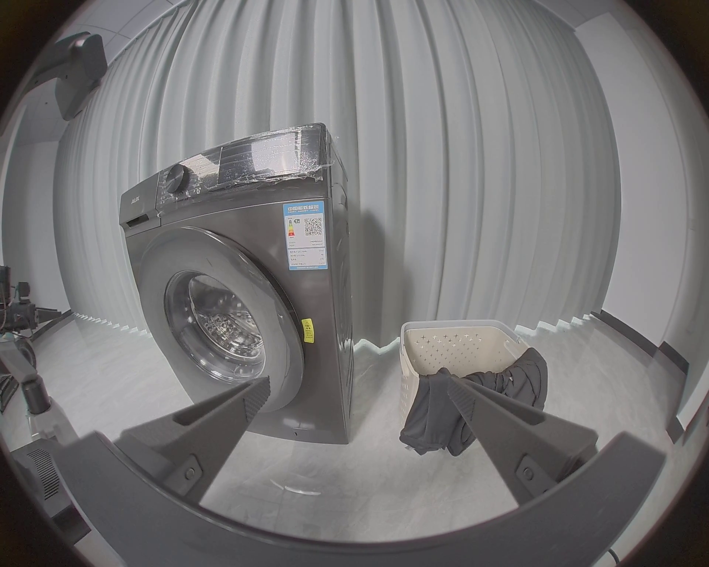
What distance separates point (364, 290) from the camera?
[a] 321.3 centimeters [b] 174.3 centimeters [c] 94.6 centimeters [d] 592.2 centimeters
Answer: c
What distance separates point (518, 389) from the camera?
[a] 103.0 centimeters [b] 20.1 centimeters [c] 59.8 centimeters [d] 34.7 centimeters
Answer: d
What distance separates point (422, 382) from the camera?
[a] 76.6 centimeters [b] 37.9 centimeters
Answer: b
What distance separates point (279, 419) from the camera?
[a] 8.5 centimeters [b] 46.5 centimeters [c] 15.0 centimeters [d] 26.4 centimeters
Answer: b
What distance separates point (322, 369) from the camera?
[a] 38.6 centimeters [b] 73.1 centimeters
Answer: a
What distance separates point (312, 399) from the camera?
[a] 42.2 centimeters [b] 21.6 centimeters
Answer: a
